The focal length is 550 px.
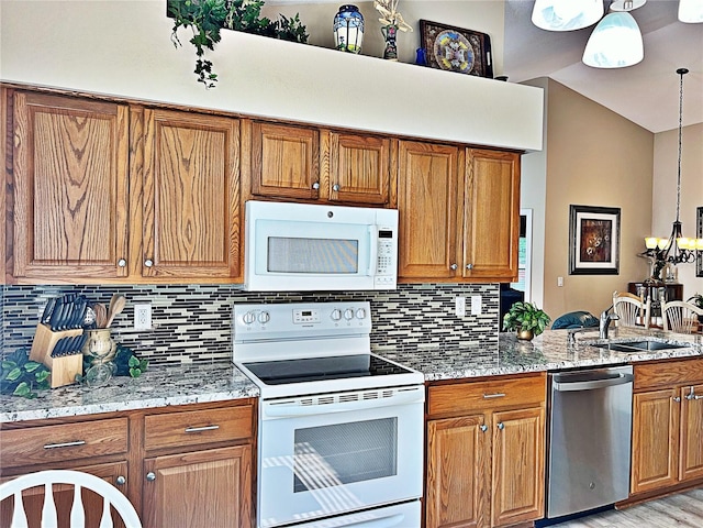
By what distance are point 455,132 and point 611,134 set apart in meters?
5.32

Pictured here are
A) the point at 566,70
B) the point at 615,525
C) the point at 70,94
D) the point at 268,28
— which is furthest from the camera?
the point at 566,70

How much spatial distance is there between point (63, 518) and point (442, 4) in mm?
2913

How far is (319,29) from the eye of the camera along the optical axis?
2740 mm

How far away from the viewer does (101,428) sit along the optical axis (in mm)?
1919

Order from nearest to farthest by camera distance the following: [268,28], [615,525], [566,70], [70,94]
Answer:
[70,94]
[268,28]
[615,525]
[566,70]

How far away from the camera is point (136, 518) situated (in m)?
1.45

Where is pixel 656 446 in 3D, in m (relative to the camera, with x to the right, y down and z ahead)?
(1.73, 1.03, 3.15)

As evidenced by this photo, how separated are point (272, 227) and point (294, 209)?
13cm

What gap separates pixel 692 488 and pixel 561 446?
4.16ft

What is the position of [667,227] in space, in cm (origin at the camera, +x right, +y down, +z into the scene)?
(420, -49, 736)

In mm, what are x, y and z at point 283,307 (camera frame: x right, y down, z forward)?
(-328, 210, 2686)

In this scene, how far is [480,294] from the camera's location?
328cm

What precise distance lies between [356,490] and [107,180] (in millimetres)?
1605

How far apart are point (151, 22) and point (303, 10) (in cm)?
83

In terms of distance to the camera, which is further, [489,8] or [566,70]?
[566,70]

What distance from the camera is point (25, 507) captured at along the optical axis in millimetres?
1811

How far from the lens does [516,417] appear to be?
107 inches

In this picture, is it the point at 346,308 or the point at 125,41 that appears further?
the point at 346,308

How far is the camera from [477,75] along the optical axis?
3061mm

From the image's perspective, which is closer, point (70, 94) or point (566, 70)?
point (70, 94)

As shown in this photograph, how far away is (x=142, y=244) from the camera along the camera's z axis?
2.24 m

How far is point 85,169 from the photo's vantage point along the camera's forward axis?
7.00ft
